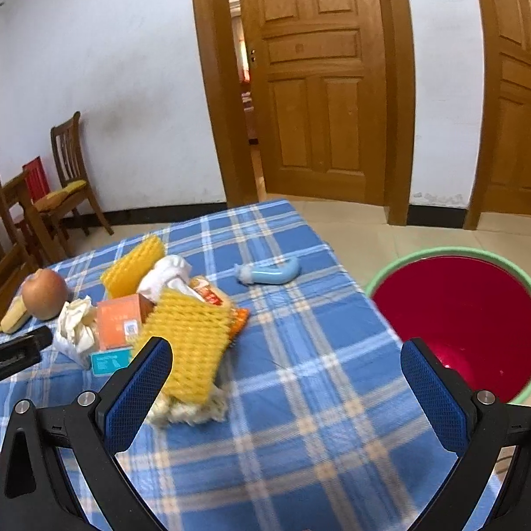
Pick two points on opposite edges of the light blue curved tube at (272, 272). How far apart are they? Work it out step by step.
Physical span ≈ 7.0 cm
Edges: (236, 277), (300, 269)
Span in the image = √((300 - 236)² + (277 - 269)²) = 64 px
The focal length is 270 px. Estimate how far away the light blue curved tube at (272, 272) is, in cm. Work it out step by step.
Distance from the camera = focal length · physical span / span in the image = 270 · 7.0 / 64 = 29.5 cm
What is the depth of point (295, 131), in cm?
148.0
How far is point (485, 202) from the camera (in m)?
1.392
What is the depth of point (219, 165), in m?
1.353
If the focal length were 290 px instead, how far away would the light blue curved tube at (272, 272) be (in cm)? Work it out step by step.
Distance from the camera = focal length · physical span / span in the image = 290 · 7.0 / 64 = 31.7 cm
